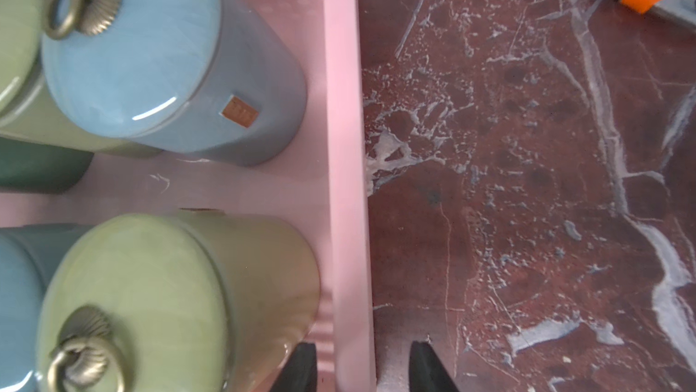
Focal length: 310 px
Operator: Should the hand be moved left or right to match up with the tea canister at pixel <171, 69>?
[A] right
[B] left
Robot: B
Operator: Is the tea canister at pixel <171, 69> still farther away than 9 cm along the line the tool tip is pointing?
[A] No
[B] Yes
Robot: A
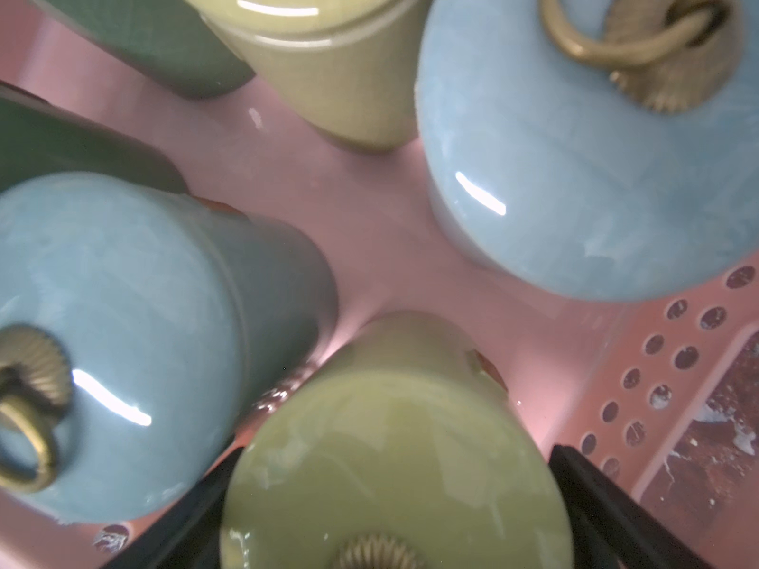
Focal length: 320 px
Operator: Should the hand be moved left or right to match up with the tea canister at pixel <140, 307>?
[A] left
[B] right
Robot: A
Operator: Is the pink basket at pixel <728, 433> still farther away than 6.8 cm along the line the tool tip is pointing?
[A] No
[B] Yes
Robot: A
